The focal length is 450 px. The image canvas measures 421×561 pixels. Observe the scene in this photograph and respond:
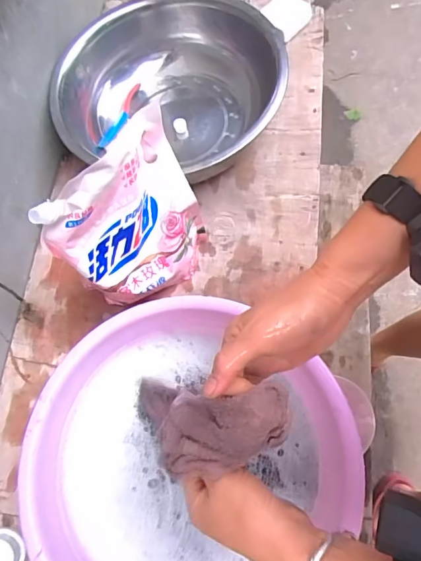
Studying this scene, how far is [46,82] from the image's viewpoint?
71.9cm

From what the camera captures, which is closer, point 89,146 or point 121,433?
point 121,433

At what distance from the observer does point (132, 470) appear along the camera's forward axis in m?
0.52

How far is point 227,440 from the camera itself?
320 mm

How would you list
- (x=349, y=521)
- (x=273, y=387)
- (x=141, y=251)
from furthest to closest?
(x=141, y=251) → (x=349, y=521) → (x=273, y=387)

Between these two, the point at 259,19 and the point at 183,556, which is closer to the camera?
the point at 183,556

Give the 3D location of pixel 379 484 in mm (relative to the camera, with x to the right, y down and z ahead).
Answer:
(403, 486, 1059)

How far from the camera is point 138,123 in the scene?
52.7 centimetres

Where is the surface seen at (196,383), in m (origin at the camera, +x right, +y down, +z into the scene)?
(-0.018, 0.127, 0.550)

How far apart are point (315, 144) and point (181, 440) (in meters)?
0.55

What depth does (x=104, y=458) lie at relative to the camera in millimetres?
531

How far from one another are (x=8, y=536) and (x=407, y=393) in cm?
98.5

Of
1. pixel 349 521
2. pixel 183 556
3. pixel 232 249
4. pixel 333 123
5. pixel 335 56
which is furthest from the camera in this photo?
pixel 335 56

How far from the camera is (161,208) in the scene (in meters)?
0.60

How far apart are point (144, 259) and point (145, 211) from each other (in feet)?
0.22

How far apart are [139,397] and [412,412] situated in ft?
2.89

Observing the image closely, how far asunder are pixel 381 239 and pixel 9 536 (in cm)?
54.6

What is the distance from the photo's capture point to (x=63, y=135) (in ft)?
2.20

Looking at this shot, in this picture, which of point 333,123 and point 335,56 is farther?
point 335,56

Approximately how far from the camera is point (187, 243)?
0.64 meters

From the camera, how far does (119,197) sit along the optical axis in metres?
0.53

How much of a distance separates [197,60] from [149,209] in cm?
36.5

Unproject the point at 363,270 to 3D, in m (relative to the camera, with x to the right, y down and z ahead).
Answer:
(0.111, -0.007, 0.322)
